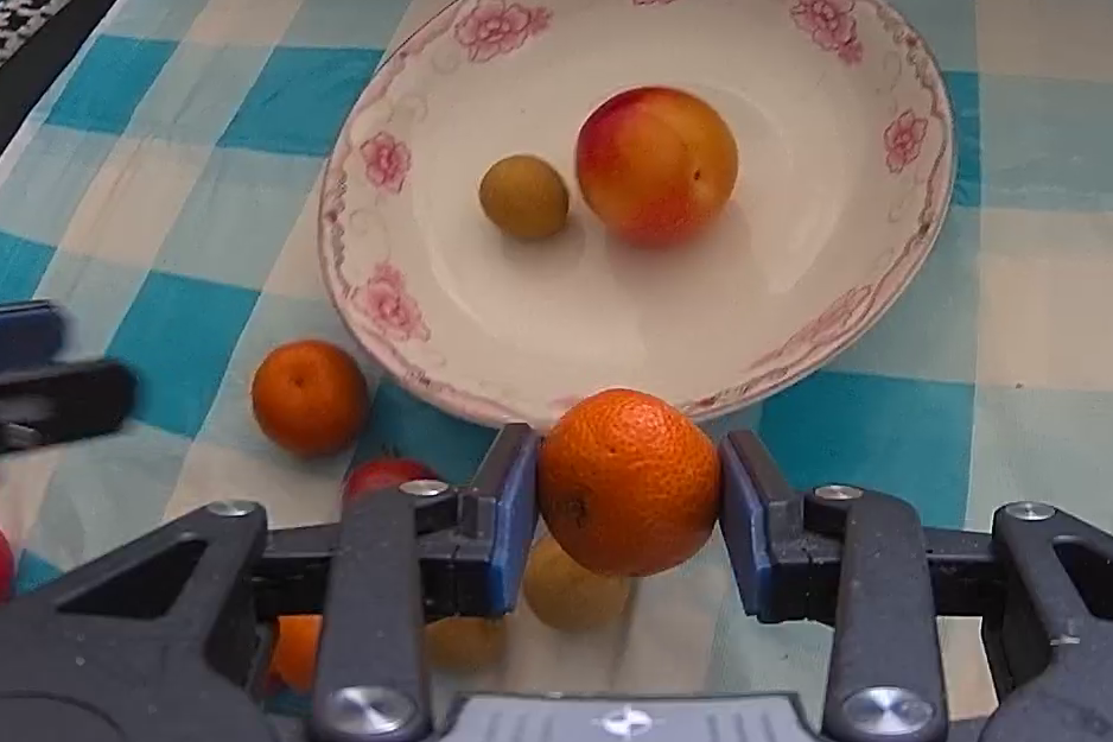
If the two objects were actually the same size, which would look smaller in the image, the small green-brown fruit at x=523, y=197 or the orange at x=629, y=481? Return JSON. Answer: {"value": "the small green-brown fruit"}
If someone denied that the small green-brown fruit at x=523, y=197 is nearer the camera than the orange at x=629, y=481, would they be right or wrong? Return JSON. Answer: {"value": "right"}
If a gradient fades the image to black at its top edge, which of the small green-brown fruit at x=523, y=197 or the orange at x=629, y=481 would be dimmed more? Return JSON. Answer: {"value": "the small green-brown fruit"}
